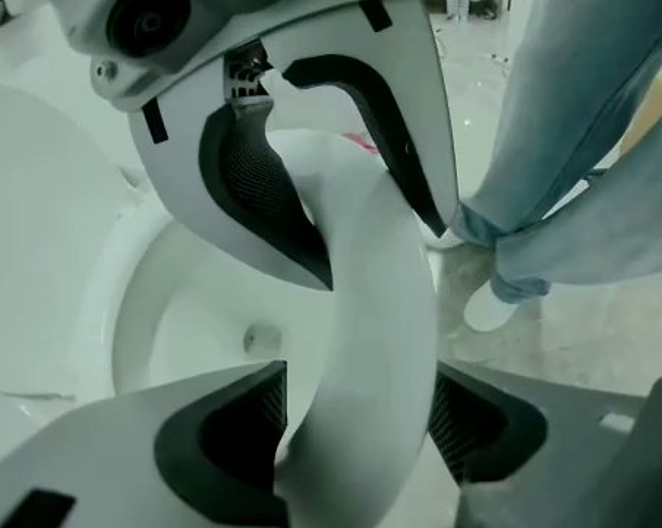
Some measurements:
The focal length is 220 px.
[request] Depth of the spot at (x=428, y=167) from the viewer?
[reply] 3.3 inches
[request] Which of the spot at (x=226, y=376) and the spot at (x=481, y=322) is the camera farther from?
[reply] the spot at (x=481, y=322)
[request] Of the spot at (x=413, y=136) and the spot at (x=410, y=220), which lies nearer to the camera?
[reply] the spot at (x=413, y=136)
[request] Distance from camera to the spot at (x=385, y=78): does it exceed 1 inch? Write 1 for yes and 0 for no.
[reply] 1
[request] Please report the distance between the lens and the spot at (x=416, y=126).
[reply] 2.8 inches
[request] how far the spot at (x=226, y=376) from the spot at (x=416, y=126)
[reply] 4.1 inches
